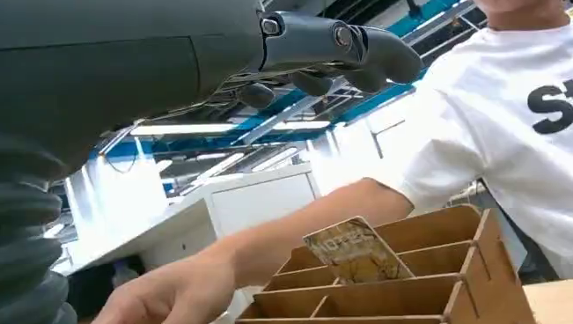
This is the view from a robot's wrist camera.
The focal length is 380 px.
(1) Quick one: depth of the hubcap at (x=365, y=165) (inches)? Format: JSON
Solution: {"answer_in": null}
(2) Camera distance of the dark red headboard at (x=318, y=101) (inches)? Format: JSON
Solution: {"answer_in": null}
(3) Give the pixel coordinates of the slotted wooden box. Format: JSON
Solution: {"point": [468, 293]}
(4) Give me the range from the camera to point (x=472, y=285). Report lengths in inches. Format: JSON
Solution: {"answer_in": 7.1}
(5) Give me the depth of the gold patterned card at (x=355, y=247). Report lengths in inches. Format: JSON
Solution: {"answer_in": 8.6}
